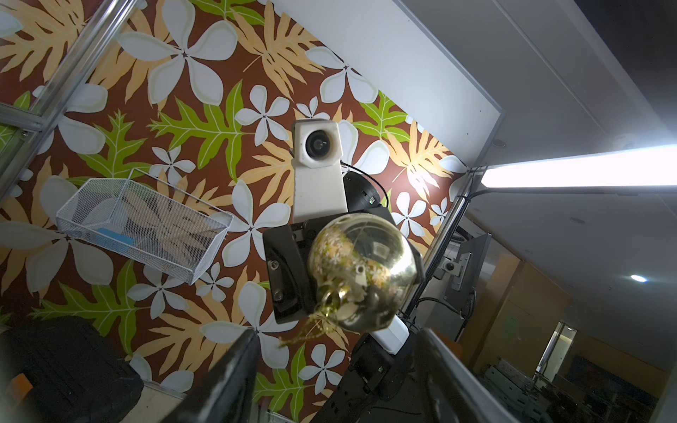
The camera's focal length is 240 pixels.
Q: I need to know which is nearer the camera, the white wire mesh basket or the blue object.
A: The blue object
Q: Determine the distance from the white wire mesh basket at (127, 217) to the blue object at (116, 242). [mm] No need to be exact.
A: Approx. 155 mm
